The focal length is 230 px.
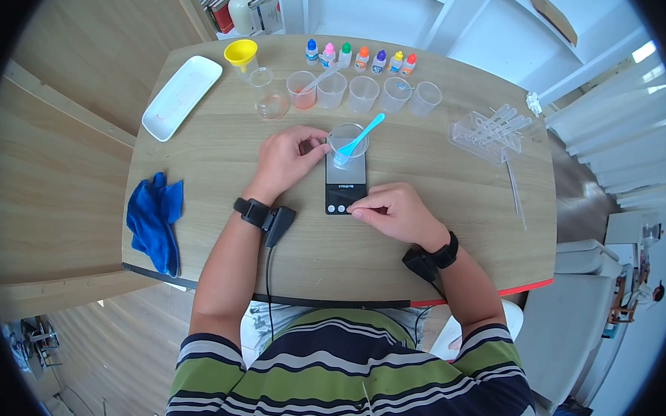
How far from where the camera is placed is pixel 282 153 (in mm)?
337

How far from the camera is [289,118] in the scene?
0.418 metres

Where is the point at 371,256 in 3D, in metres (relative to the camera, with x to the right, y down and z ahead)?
(0.068, 0.086, 0.405)

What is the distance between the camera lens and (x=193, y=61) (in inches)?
15.74

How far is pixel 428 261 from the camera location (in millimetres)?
362

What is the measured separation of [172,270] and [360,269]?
36.4cm

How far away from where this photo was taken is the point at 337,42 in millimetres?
473

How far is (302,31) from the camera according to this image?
101.5 centimetres

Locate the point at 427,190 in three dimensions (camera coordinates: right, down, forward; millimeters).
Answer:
(181, -33, 420)

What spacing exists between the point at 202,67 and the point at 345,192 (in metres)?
0.441

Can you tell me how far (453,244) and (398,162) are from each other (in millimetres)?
183

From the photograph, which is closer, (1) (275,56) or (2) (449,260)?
(2) (449,260)

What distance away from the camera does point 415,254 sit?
36.6 centimetres

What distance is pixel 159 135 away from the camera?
378 mm

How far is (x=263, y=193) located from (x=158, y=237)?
0.244 meters

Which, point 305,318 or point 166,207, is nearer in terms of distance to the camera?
point 166,207

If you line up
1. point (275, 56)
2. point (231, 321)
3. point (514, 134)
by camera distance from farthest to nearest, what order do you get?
1. point (275, 56)
2. point (514, 134)
3. point (231, 321)

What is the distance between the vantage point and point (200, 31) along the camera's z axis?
0.635m

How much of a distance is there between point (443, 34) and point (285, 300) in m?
1.264

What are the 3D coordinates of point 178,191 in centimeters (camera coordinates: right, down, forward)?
(-30.7, -3.1, 38.5)

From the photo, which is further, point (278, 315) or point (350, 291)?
point (278, 315)

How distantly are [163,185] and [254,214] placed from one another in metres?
0.235

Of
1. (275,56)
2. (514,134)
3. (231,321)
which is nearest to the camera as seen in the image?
(231,321)
